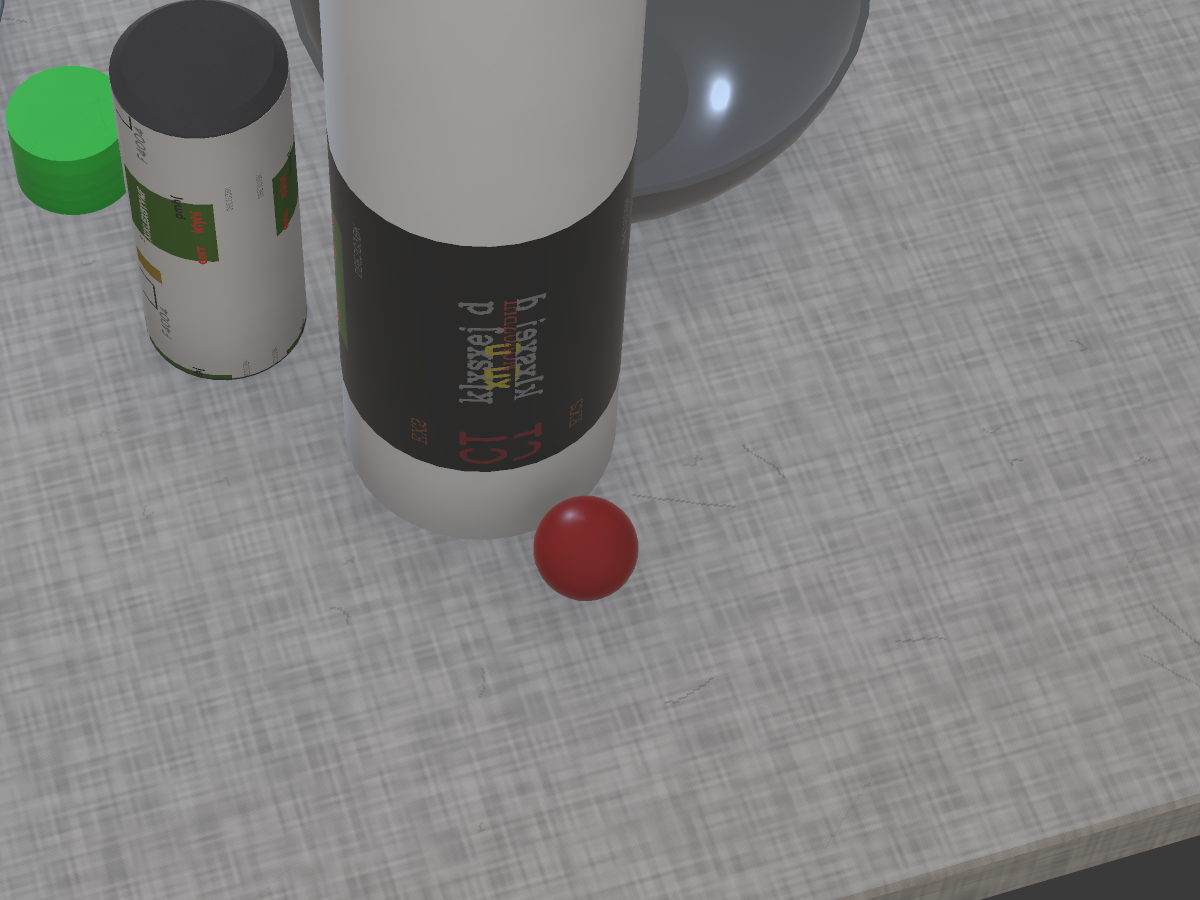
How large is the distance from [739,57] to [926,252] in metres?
0.10

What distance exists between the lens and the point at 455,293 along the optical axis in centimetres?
88.1

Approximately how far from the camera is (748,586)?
3.235 ft

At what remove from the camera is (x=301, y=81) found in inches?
42.97

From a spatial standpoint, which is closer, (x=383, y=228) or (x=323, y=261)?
(x=383, y=228)

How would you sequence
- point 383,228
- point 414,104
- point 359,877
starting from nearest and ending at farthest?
point 414,104
point 383,228
point 359,877

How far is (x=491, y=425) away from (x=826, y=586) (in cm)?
12.6

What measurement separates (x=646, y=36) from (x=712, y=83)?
0.03 m

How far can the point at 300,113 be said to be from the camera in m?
1.08

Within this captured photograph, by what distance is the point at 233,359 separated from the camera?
1.01m

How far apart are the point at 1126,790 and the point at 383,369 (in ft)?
0.85

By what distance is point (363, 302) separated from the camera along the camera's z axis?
35.88 inches

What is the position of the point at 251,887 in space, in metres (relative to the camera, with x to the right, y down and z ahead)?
(-0.103, 0.129, 0.924)

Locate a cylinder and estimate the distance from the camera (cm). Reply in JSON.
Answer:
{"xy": [66, 140], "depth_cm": 103.6}

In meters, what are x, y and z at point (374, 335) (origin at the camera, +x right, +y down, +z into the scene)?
(-0.066, -0.034, 0.919)

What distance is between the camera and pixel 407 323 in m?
0.90

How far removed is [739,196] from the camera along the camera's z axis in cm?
107.1
